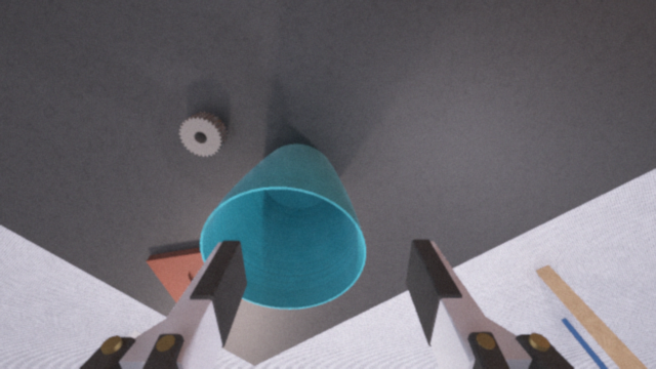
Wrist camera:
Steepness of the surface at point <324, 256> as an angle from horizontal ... 82°
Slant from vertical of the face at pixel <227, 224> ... 8°
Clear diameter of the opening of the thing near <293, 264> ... 9.5 centimeters
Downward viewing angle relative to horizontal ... 60°
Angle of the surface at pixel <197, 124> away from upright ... 88°
